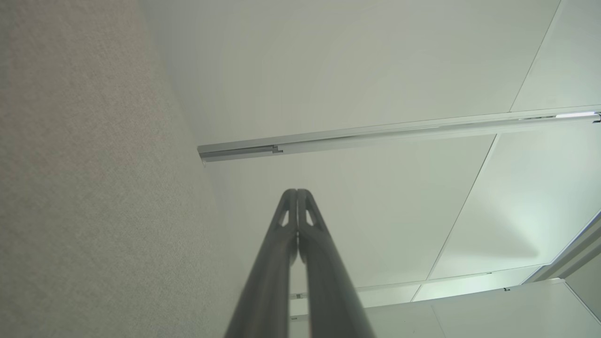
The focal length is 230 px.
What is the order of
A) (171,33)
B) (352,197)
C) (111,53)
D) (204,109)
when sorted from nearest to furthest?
1. (111,53)
2. (171,33)
3. (204,109)
4. (352,197)

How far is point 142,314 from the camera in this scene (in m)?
0.206

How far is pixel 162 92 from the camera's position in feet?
0.981

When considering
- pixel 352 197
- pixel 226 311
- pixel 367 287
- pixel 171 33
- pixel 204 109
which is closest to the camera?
pixel 226 311

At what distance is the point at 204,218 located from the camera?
1.227ft

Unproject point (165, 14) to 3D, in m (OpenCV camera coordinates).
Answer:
(-0.302, -0.374, 0.482)

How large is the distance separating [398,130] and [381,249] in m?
0.621

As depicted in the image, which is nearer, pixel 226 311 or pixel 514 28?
pixel 226 311

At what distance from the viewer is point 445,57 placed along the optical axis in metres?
0.603

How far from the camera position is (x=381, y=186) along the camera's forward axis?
0.875 metres

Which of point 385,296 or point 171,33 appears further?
point 385,296

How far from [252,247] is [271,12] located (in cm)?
87.2

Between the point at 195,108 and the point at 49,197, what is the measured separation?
555mm

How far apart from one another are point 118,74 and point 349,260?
3.685 feet

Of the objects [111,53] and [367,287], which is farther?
[367,287]

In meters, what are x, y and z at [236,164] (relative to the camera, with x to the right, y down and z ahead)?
(-0.221, -0.061, 0.776)

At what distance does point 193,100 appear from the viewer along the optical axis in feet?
2.010

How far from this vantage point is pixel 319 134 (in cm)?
72.1

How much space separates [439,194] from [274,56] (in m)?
0.802

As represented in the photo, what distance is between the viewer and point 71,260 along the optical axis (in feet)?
0.480

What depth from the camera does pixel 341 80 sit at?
2.039 feet

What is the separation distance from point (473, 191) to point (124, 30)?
3.700 feet

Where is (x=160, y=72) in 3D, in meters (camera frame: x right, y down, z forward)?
(-0.192, -0.150, 0.301)
